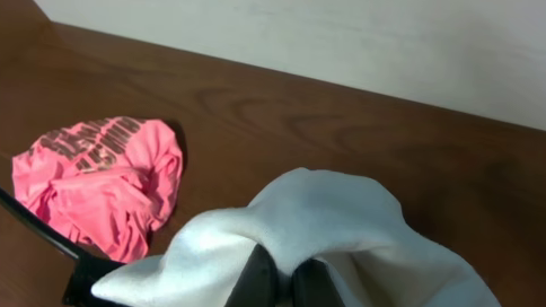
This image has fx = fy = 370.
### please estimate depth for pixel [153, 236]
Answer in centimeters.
59.2 cm, roughly.

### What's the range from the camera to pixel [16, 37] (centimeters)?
Pixel [16, 37] sits about 88.5 cm away.

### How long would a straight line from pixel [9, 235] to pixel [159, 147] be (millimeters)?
~290 mm

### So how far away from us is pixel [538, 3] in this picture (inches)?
The camera is 15.8 in from pixel [538, 3].

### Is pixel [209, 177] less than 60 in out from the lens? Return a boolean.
true

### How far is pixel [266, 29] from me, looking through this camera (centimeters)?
I'd say 63.4 cm.

